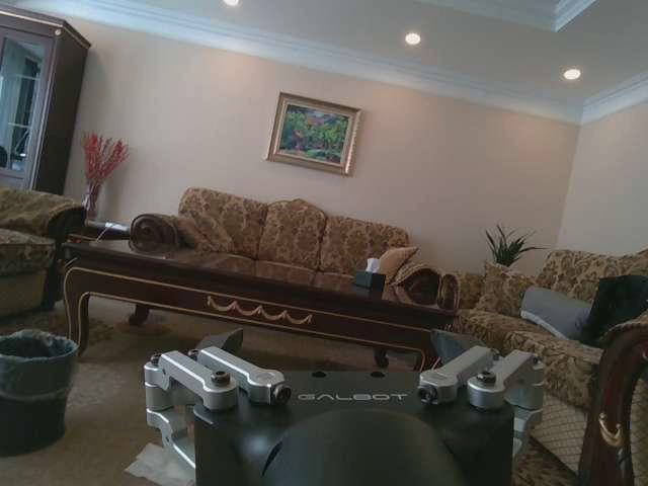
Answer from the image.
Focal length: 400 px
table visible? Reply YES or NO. YES
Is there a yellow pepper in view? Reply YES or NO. NO
